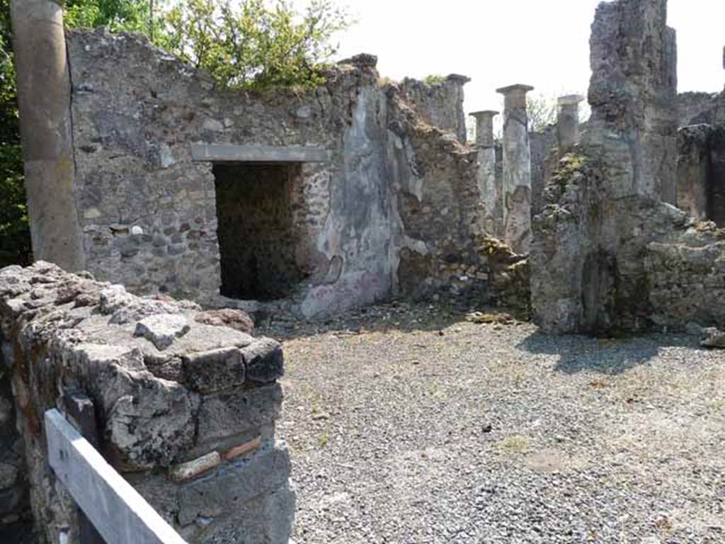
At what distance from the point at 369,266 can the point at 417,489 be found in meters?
6.14

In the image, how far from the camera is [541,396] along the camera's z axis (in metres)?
5.00

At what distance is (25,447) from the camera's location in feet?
9.83

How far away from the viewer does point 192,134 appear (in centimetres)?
775

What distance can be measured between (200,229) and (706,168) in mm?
9921

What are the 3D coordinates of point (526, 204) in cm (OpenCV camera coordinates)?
(397, -164, 1561)

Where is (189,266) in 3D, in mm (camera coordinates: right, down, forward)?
(-2110, -65, 7852)

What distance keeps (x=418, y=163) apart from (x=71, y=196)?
4.84 m

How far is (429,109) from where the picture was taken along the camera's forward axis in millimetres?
13641

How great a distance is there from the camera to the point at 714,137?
40.9ft

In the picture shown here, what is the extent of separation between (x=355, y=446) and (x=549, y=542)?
1.55 metres

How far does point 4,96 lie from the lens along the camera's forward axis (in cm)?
717

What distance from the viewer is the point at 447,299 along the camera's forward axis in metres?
9.33

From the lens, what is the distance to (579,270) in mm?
7266

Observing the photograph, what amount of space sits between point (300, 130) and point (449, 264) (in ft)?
9.37

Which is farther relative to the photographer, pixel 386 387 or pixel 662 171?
pixel 662 171

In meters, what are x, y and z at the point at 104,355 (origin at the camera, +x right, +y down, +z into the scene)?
(-0.78, 0.25, 1.95)

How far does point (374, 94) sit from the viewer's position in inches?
375

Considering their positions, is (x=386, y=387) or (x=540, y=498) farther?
(x=386, y=387)

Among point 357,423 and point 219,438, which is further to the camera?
point 357,423

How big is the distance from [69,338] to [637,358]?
17.1 ft

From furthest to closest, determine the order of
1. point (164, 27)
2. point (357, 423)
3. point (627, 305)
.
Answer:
point (164, 27)
point (627, 305)
point (357, 423)

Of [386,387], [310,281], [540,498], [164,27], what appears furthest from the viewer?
[164,27]
